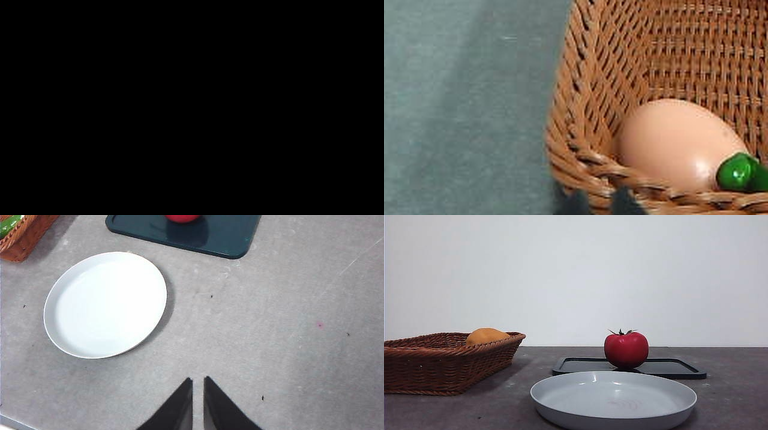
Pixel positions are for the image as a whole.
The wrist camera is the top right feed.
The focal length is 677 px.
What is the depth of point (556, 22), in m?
0.391
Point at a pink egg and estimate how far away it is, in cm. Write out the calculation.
Location: (679, 144)
Edge pixels: (623, 121), (721, 162)
Apparent size = √((721 − 623)² + (162 − 121)²) = 106 px
Real size ≈ 4.2 cm
Distance = focal length × real size ÷ apparent size = 677 × 4.2 ÷ 106 = 26.8 cm
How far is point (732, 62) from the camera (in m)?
0.358
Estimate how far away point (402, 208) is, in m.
0.268
